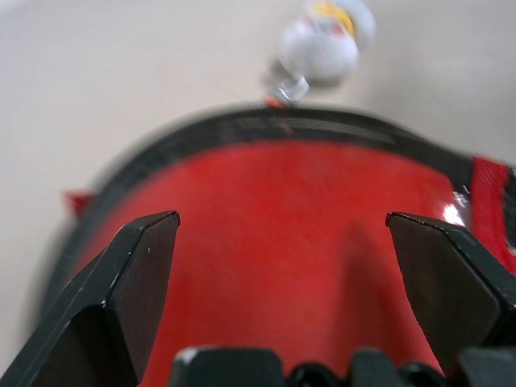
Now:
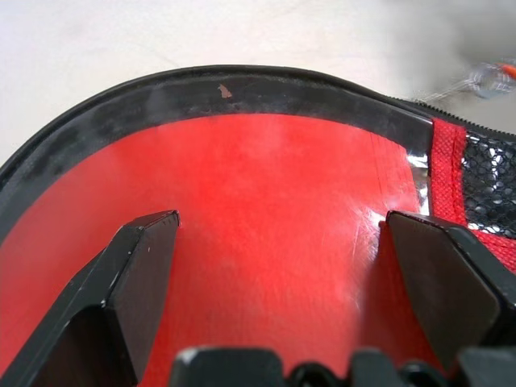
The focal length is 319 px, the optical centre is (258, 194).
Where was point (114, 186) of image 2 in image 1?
[188, 196]
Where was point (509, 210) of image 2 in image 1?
out of view
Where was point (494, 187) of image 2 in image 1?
out of view
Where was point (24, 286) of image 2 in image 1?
hidden
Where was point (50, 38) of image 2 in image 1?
[144, 81]
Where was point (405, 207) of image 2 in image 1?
hidden
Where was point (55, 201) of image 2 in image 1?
[142, 204]
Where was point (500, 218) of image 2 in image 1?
out of view
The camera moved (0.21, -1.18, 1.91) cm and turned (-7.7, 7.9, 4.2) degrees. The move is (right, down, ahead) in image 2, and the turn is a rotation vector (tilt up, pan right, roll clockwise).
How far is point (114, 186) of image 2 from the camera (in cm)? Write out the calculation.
Match in image 1: (188, 196)
Lens distortion: small
With the camera's turn undone = (188, 196) rotated by (7.7, -7.9, -4.2) degrees = (138, 159)
Shift in y = 159 − 186 = -27 px
Pixels from centre = 159 − 194 = -35 px
Depth = (focal length × move down − pixels from centre × move ahead) ÷ shift = (319 × (-1.18) − (-35) × 1.91) ÷ (-27) = (-376.42 − (-66.85)) ÷ (-27) = -309.57 ÷ (-27) = 11.5 cm
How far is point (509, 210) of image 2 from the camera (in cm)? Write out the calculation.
Match in image 1: out of view, so can't triangulate
Depth by eye ≈ 10.7 cm
